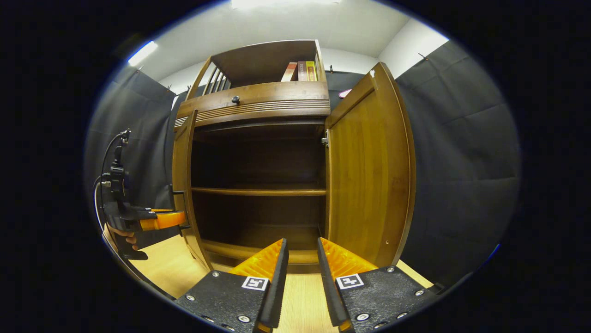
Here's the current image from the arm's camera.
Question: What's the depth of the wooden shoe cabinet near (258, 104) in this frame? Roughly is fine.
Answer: 378 mm or so.

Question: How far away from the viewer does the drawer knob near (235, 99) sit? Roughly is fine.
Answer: About 364 mm from the camera.

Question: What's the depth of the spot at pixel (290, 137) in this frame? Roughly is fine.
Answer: Somewhere near 663 mm.

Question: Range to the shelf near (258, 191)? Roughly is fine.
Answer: The shelf near (258, 191) sits about 401 mm away.

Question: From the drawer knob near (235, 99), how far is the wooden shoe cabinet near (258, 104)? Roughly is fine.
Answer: It comes to 76 mm.

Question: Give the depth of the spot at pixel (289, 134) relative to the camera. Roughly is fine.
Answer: The camera is 586 mm from the spot at pixel (289, 134).

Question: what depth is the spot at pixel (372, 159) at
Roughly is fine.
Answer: 177 mm, roughly.

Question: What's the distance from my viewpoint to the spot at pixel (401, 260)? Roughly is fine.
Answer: It's roughly 664 mm from the lens.

